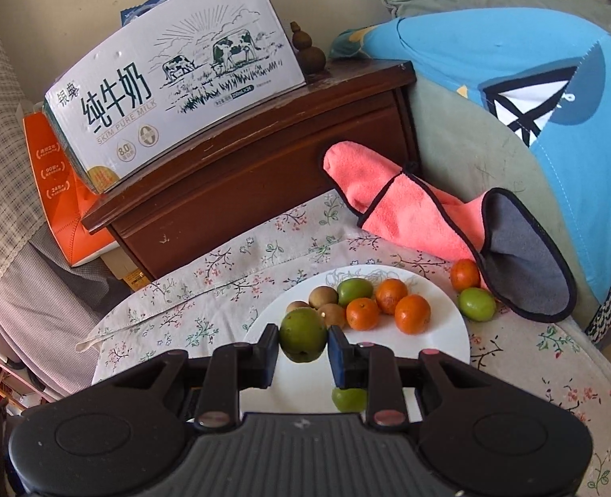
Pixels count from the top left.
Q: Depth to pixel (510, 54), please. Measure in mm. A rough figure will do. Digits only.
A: 152
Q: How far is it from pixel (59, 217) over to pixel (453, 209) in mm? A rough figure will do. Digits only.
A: 655
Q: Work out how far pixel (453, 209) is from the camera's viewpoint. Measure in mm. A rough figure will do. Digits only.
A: 307
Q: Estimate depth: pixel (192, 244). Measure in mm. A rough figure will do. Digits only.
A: 407
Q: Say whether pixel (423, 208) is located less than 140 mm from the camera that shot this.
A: No.
